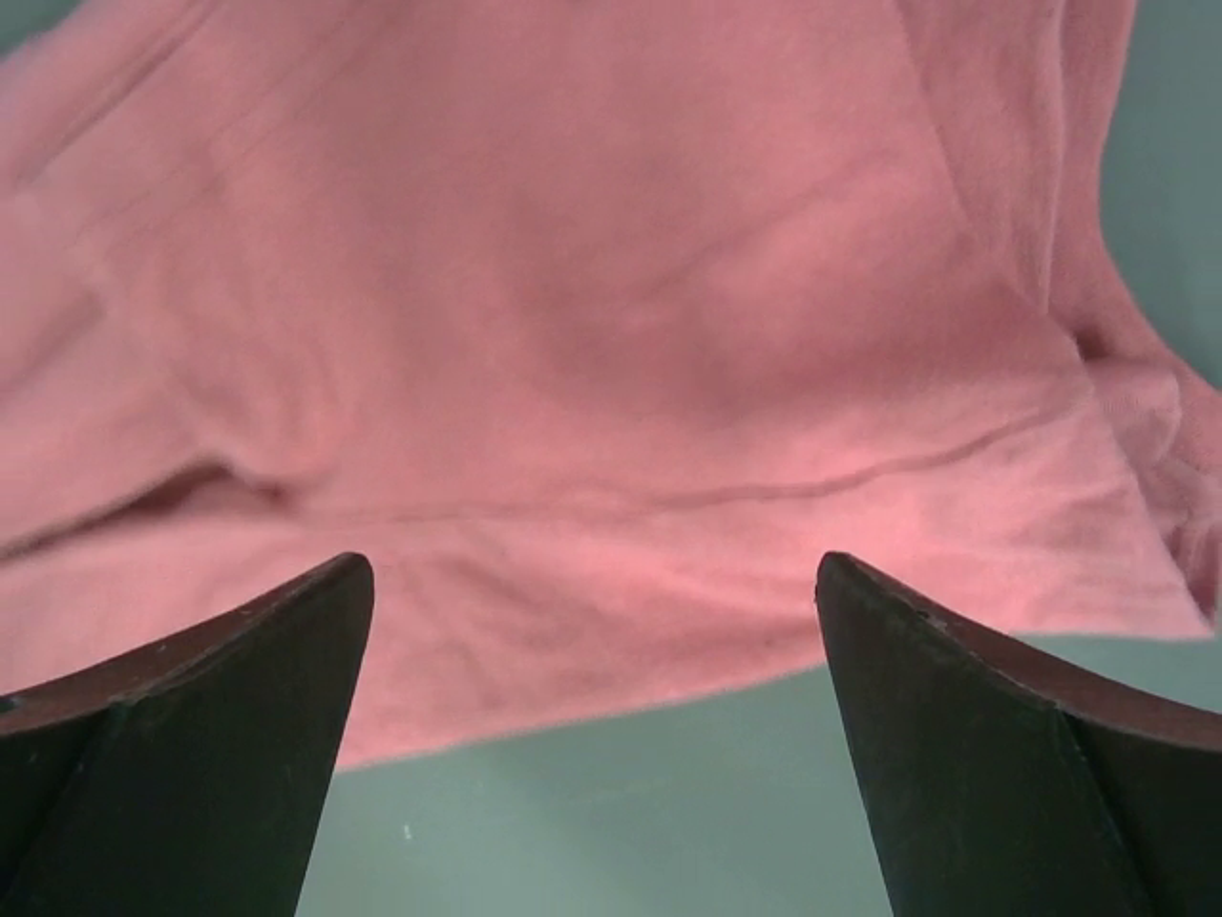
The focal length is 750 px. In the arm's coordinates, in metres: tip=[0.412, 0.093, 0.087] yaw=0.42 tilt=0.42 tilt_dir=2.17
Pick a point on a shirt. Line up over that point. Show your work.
Shirt: at (611, 285)
Where the gripper would land: (611, 448)
Error right in the picture ≈ -0.001 m
Error up in the picture ≈ 0.042 m
Picture right, in the arm's axes = (cos(yaw), sin(yaw)) = (cos(0.42), sin(0.42)) = (0.913, 0.408)
Picture up, in the arm's axes = (-sin(yaw), cos(yaw)) = (-0.408, 0.913)
Move = error right × picture right + error up × picture up = -0.001 × (0.913, 0.408) + 0.042 × (-0.408, 0.913) = (-0.018, 0.038) m
Goal = tip + move = (0.412, 0.093) + (-0.018, 0.038) = (0.394, 0.131) m
Length of the move = √((-0.018)² + 0.038²) = 0.042 m
Lined up already (within 0.02 m)? 0.042 ≥ 0.02, so no
